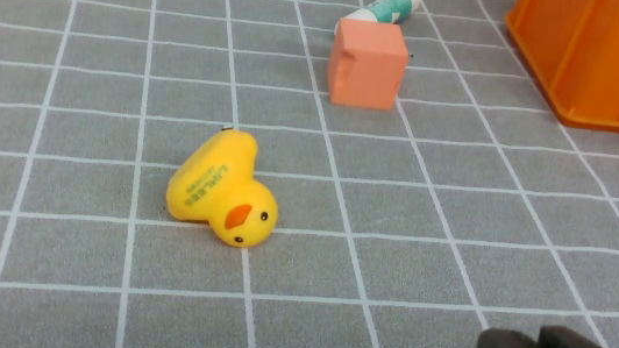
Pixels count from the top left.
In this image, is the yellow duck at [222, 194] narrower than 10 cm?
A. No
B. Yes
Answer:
B. Yes
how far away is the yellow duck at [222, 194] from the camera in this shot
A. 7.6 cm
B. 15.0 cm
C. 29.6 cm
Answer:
C. 29.6 cm
